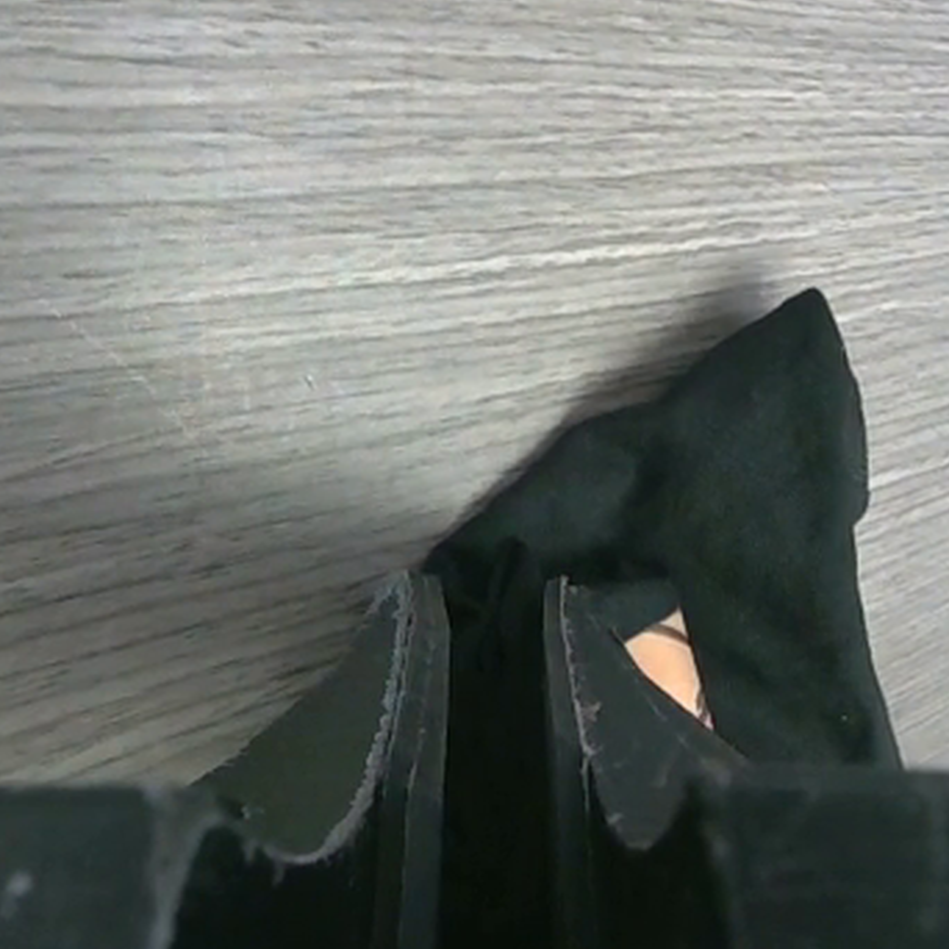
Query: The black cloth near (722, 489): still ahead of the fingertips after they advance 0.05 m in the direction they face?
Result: No.
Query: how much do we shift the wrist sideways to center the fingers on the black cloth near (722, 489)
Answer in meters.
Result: 0.038 to the right
